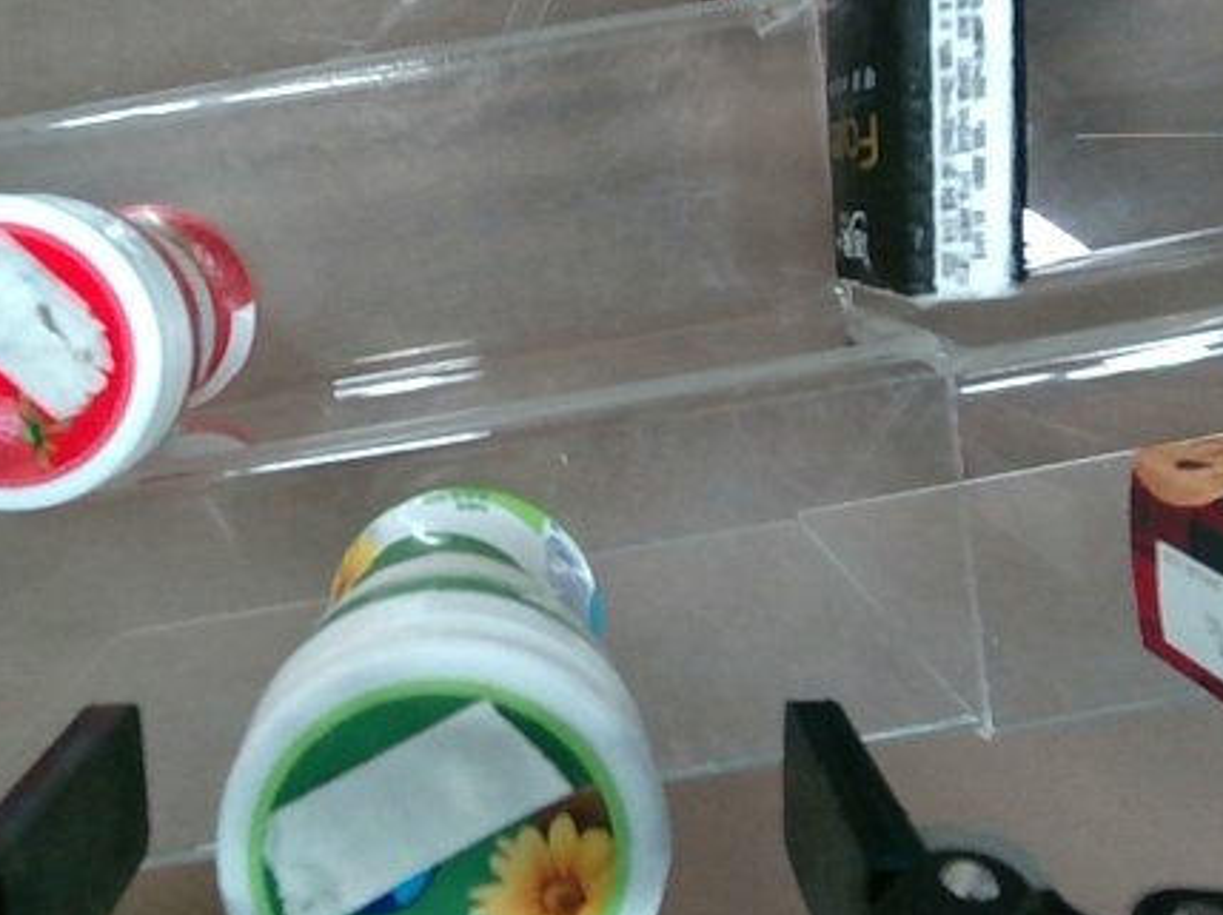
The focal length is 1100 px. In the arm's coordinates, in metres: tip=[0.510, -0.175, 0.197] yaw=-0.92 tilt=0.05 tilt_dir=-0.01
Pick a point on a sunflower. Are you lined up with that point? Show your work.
Sunflower: at (446, 830)
Spot straight below the gripper: (469, 715)
Gap right in the image: about -0.002 m
Gap up in the image: about -0.002 m
Image right, in the arm's axes = (cos(yaw), sin(yaw)) = (cos(-0.92), sin(-0.92)) = (0.606, -0.796)
Image up, in the arm's axes = (-sin(yaw), cos(yaw)) = (0.796, 0.606)
Move = gap right * image right + gap up * image up = -0.002 * (0.606, -0.796) + (-0.002) * (0.796, 0.606) = (-0.003, 0.000) m
New position = tip + move = (0.510, -0.175) + (-0.003, 0.000) = (0.507, -0.175) m
Distance to move = sqrt((-0.003)^2 + 0.000^2) = 0.003 m
Lined up (within 0.02 m)? 0.003 < 0.02, so yes
